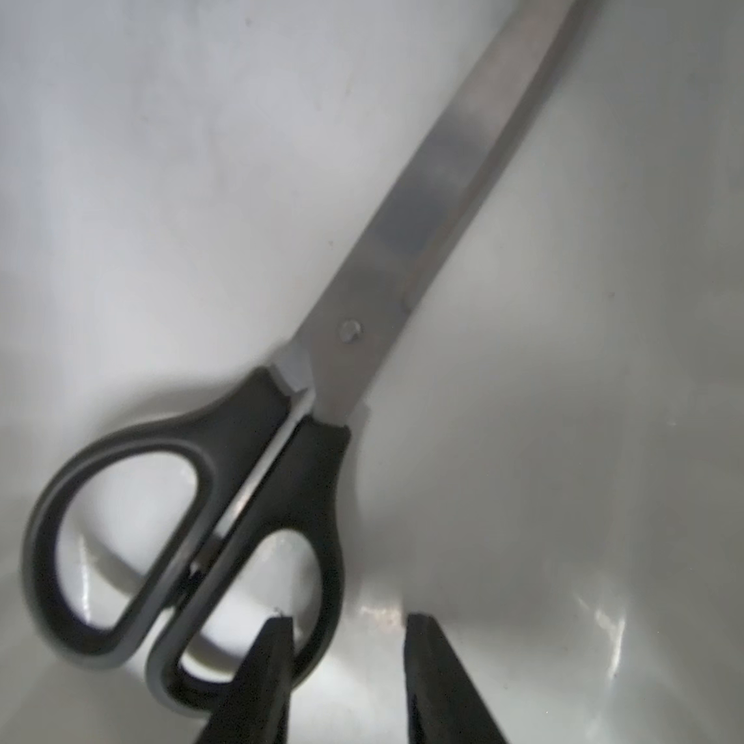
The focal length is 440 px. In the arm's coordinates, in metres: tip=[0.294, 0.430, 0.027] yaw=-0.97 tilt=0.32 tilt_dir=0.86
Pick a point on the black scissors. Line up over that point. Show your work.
Black scissors: at (265, 443)
Spot straight below the gripper: (354, 606)
Error right in the image ~ -0.018 m
Error up in the image ~ 0.040 m
Image right, in the arm's axes = (cos(yaw), sin(yaw)) = (cos(-0.97), sin(-0.97)) = (0.565, -0.825)
Image up, in the arm's axes = (-sin(yaw), cos(yaw)) = (0.825, 0.565)
Move = error right * image right + error up * image up = -0.018 * (0.565, -0.825) + 0.040 * (0.825, 0.565) = (0.023, 0.037) m
Target = tip + move = (0.294, 0.430) + (0.023, 0.037) = (0.317, 0.467) m
Length of the move = sqrt(0.023**2 + 0.037**2) = 0.044 m
Lined up already (within 0.02 m)? 0.044 >= 0.02, so no
